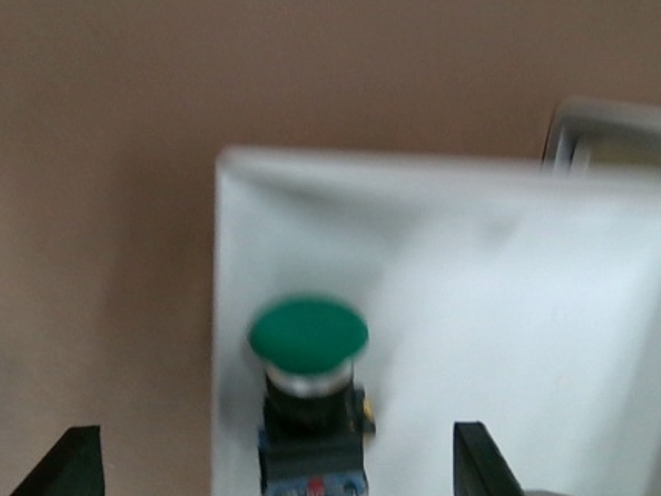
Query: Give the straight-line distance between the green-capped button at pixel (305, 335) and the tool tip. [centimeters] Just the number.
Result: 5.1
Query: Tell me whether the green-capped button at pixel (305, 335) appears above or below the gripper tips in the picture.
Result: above
